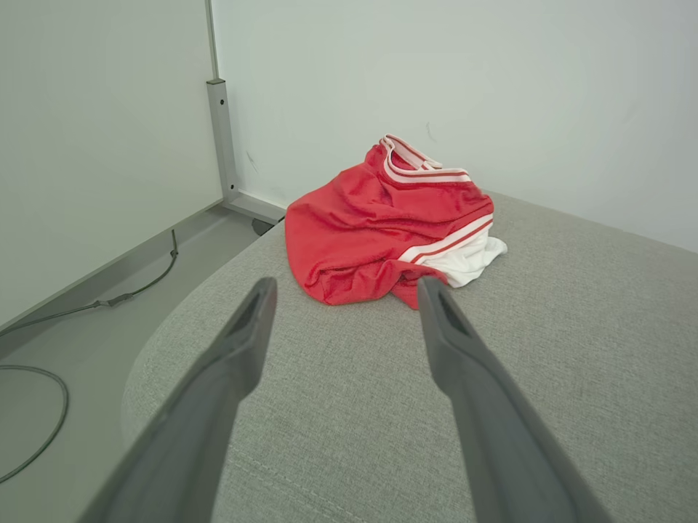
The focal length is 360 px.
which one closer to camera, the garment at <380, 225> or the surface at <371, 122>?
That's the garment at <380, 225>.
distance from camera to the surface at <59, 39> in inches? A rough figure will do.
Maybe 20 inches.
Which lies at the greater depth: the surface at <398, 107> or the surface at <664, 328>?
Probably the surface at <398, 107>.
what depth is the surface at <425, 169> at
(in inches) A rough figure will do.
16 inches from the camera.
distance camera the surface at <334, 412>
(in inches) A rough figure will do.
10 inches, roughly.
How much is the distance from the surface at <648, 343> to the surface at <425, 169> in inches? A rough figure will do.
10 inches or so.
